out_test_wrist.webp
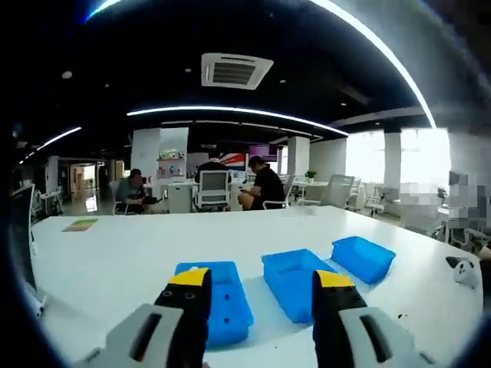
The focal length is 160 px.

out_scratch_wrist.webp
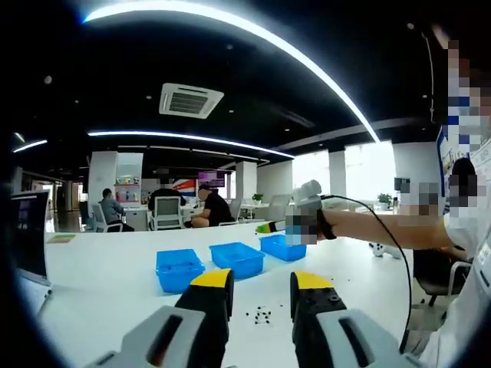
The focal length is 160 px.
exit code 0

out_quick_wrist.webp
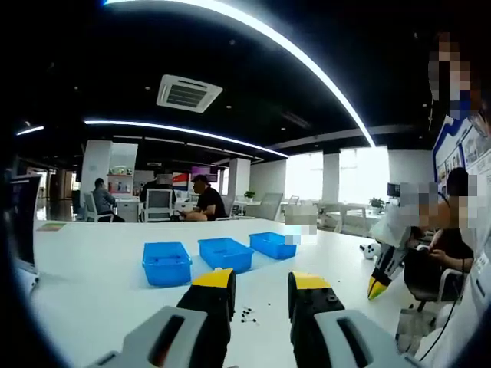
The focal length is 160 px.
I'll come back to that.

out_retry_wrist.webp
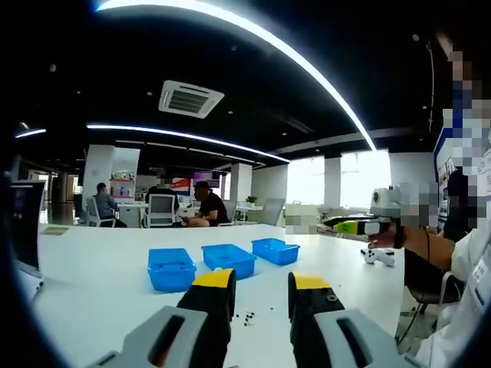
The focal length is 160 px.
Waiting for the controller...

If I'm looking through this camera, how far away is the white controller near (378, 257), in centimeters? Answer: That's 45.7 centimeters.
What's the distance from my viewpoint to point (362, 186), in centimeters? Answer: Approximately 402.6 centimeters.
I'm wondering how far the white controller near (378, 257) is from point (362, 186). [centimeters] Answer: The distance is about 444.7 centimeters.
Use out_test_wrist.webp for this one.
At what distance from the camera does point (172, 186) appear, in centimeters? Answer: It's roughly 265.9 centimeters from the lens.
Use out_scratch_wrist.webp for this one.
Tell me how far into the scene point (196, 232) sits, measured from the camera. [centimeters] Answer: Around 96.9 centimeters.
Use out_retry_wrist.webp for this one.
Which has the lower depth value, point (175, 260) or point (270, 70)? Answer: It's point (175, 260).
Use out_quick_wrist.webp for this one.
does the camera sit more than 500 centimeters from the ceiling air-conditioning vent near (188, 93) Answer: no
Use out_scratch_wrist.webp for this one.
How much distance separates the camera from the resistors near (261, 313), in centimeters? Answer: It's 25.5 centimeters away.
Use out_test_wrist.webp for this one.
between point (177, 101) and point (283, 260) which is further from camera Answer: The farther one is point (177, 101).
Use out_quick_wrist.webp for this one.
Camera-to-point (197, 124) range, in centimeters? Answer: 344.6 centimeters, roughly.
